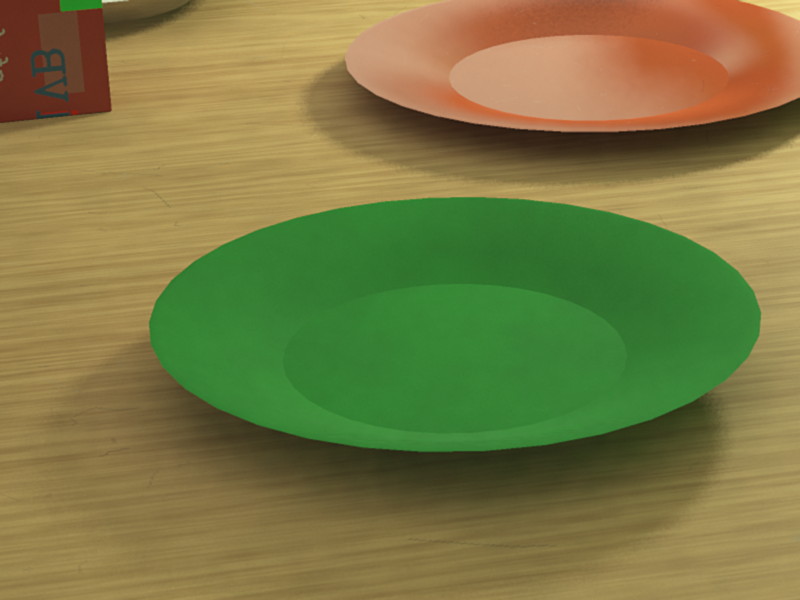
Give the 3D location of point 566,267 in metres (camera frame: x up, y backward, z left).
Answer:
(0.012, -0.744, -0.062)

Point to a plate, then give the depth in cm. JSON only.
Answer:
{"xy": [582, 62], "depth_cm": 99.4}

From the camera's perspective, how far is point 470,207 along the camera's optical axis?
77.4 cm

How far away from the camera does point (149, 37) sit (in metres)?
1.069

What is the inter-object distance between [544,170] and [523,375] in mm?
210

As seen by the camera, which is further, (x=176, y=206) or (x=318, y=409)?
(x=176, y=206)

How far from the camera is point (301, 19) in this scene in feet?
3.586

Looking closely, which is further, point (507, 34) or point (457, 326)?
point (507, 34)

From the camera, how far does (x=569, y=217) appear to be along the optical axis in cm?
76.3

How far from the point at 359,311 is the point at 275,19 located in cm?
40.4

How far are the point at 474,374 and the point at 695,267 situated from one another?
0.323 ft

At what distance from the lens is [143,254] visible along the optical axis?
79.2 centimetres

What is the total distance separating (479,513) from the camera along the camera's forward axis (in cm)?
59.9

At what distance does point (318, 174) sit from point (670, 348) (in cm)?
24.2

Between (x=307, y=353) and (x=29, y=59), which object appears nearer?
(x=307, y=353)

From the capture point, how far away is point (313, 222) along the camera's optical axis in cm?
76.3

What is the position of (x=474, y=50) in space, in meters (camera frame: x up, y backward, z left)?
(0.127, -1.016, -0.038)

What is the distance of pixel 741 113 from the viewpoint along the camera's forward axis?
0.879 m
